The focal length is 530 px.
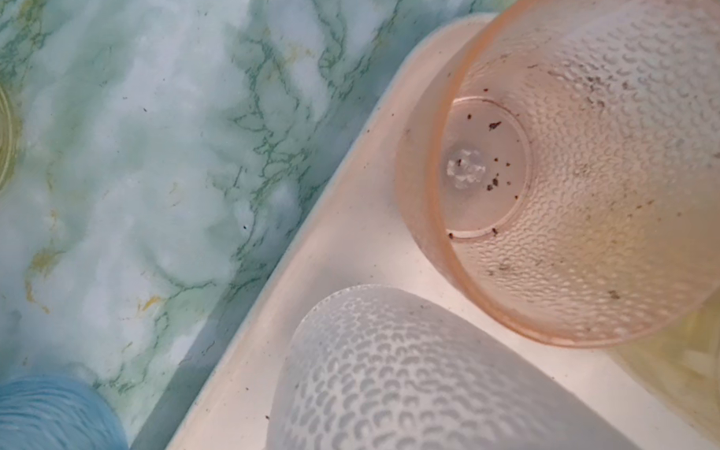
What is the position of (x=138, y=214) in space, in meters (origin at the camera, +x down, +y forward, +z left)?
(-0.004, 0.183, 0.081)

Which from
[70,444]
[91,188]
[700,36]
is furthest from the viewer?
[91,188]

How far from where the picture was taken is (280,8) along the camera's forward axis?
7.39 inches

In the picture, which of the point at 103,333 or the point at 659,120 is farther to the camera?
the point at 103,333

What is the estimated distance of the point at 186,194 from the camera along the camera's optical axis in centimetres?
18.6

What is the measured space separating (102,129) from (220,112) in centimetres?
4.3

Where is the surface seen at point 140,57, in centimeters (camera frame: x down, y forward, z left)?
(-5.5, 18.0, 7.8)

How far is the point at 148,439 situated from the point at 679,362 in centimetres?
17.1

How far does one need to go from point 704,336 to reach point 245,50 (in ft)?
0.50

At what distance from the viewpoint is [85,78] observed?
0.18 m

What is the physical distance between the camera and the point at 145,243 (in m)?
0.18

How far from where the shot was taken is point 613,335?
4.91 inches

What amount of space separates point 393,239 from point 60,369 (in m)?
0.13

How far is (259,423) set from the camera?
7.62 inches

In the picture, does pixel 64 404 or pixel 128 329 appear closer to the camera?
pixel 64 404

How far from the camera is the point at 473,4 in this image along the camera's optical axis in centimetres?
20.0

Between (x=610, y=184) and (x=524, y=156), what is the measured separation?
1.46 inches

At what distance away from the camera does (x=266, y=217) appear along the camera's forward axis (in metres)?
0.19

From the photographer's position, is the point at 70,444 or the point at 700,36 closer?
the point at 700,36

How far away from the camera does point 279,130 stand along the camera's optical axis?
7.51 inches

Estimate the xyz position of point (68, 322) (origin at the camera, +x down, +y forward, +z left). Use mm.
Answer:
(34, 181, 110)

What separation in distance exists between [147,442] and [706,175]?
0.617 ft

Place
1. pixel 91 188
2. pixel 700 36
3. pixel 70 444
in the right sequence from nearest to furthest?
pixel 700 36 < pixel 70 444 < pixel 91 188
